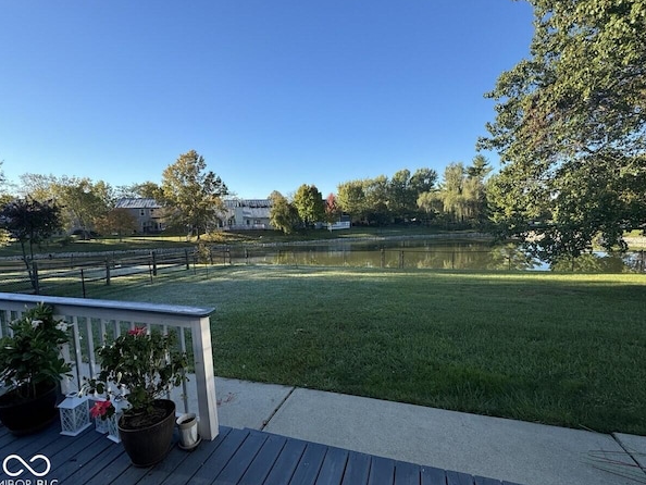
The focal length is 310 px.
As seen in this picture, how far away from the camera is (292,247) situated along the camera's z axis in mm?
31753

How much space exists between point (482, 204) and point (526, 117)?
28.8 meters

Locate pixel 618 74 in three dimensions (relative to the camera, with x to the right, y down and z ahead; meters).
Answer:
(5.16, -2.93, 5.42)

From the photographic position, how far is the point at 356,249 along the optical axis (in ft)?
91.6

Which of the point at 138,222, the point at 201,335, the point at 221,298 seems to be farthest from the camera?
the point at 138,222

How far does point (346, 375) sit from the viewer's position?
2931 millimetres

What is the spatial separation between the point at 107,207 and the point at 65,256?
1418 cm

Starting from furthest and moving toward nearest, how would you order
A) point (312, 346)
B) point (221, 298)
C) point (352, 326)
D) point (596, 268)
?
point (596, 268), point (221, 298), point (352, 326), point (312, 346)

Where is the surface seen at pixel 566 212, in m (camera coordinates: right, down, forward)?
(5.03, -0.61, 6.43)

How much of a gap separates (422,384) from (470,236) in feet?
131

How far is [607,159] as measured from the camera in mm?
6421

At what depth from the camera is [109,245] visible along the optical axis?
97.9ft

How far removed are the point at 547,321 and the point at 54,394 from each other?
5407 millimetres

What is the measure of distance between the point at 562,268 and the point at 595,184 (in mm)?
8868

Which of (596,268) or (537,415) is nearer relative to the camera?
(537,415)

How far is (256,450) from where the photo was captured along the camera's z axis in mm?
1776

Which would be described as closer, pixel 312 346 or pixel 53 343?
pixel 53 343

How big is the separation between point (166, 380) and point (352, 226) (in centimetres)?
5516

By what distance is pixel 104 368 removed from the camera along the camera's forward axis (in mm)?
1668

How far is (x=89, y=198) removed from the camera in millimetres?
33450

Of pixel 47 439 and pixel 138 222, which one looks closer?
pixel 47 439

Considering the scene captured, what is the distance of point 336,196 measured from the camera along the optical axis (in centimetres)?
5461

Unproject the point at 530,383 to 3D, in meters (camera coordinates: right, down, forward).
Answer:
(1.76, 1.20, 2.64)
